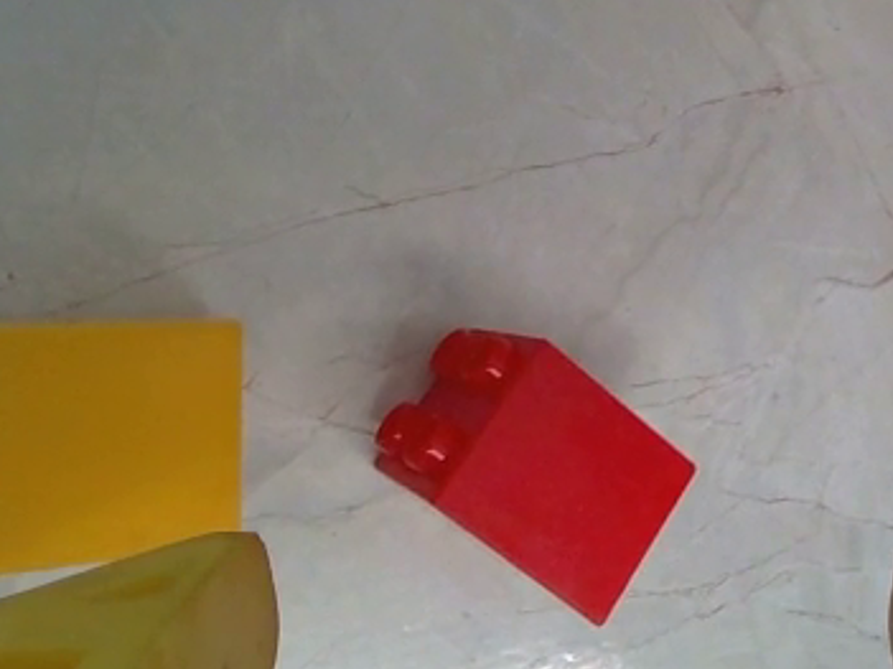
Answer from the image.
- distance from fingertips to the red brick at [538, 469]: 6.8 centimetres.
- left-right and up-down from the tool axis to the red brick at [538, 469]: Left 0.6 centimetres, down 3.6 centimetres.
